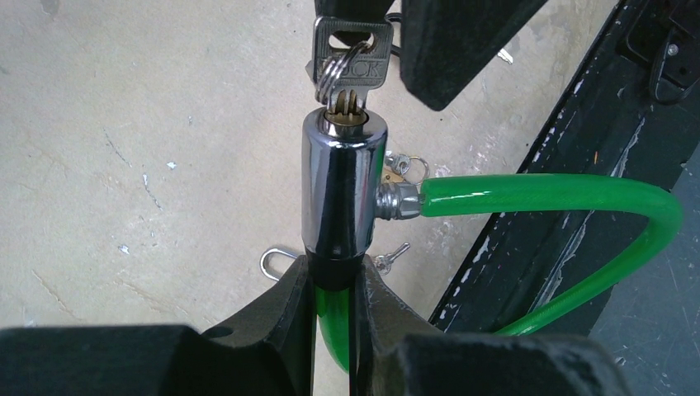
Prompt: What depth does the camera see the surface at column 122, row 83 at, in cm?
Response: about 26.3 cm

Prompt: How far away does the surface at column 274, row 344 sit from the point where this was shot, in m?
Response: about 0.062 m

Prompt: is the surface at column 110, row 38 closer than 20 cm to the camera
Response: no

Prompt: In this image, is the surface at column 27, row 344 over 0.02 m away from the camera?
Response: yes

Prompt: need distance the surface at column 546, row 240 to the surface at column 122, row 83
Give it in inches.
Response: about 13.8 in

